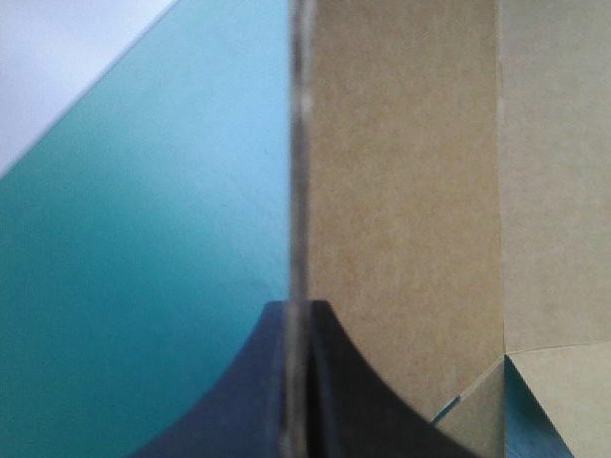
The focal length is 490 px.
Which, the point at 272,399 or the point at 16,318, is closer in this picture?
the point at 272,399

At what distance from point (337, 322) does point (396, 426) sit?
3.6 cm

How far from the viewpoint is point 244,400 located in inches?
3.01

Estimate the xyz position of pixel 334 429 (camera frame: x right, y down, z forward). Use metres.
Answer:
(0.004, 0.027, 0.069)

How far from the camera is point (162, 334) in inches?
14.54

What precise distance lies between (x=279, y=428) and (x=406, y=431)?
17 mm

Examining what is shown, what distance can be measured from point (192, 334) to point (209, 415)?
30.6 cm

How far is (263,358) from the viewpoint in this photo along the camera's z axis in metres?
0.089

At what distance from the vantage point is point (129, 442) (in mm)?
352

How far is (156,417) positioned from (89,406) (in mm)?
52

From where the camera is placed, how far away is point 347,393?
79 mm

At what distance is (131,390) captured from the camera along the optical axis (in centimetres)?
36.2

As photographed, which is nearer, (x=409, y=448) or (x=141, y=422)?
(x=409, y=448)

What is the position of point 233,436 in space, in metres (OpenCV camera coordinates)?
(-0.010, 0.027, 0.066)

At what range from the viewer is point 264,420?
0.071 metres

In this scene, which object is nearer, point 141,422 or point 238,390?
point 238,390

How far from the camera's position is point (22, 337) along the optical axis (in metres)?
0.384
